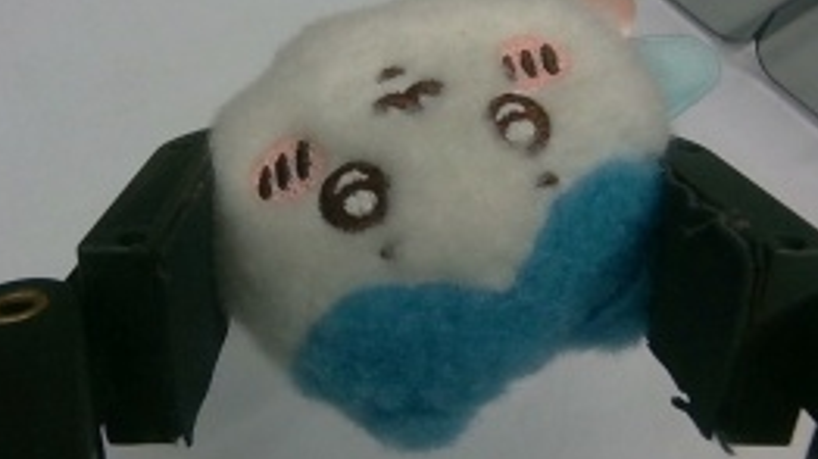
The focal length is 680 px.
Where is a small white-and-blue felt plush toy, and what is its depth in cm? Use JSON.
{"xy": [438, 145], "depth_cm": 7.1}
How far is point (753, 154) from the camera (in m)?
0.240
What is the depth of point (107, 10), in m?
0.273
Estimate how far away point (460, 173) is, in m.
0.070
